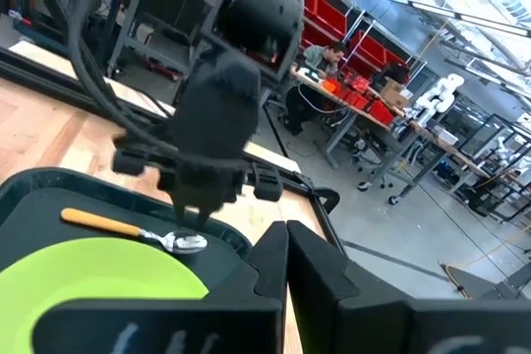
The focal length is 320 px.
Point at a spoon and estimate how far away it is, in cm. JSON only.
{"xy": [183, 242], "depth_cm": 44.9}
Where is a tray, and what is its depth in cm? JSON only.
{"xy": [14, 226], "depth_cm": 34.3}
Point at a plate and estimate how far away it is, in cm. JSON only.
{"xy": [97, 266], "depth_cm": 34.0}
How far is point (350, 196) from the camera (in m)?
3.265
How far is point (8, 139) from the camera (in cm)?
43.9
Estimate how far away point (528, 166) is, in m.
4.452
